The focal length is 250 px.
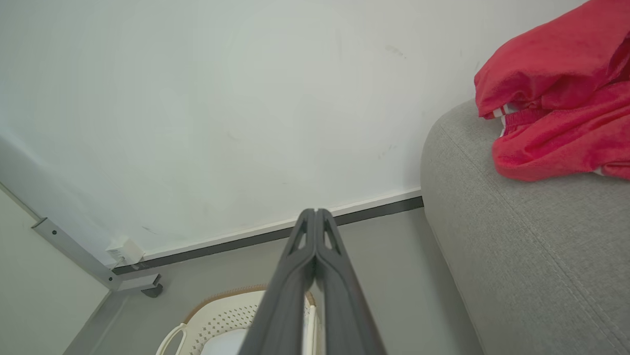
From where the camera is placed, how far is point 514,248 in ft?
0.743

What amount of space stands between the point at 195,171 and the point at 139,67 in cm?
27.8

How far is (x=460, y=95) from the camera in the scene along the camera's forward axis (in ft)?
1.850

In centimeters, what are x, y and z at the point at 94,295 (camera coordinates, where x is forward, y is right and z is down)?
(75.1, -70.8, 37.4)

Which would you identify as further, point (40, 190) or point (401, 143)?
point (40, 190)

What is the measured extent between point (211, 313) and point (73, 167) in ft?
2.095

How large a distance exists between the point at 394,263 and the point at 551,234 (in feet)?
1.448

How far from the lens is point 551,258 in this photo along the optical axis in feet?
0.634

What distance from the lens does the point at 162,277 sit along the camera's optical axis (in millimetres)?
897

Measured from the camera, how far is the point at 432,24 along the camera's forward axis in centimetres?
50.1

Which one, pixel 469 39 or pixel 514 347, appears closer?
pixel 514 347

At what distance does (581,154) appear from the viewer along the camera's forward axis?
0.203 metres

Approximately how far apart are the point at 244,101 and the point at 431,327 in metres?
0.631

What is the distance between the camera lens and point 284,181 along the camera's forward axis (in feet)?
2.371

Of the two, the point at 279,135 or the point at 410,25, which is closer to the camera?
the point at 410,25

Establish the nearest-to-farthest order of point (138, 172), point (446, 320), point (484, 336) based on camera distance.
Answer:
1. point (484, 336)
2. point (446, 320)
3. point (138, 172)

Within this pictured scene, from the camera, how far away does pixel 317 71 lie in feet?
1.848

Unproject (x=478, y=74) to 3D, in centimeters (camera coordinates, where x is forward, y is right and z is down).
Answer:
(32.3, 20.8, -13.2)

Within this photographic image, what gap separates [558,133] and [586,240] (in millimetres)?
100

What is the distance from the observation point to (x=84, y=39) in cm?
55.6

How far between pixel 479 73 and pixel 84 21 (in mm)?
758

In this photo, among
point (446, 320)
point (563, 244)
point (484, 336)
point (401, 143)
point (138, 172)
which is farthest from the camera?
point (138, 172)

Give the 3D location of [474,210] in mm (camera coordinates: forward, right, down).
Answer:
(292, 191, 39)
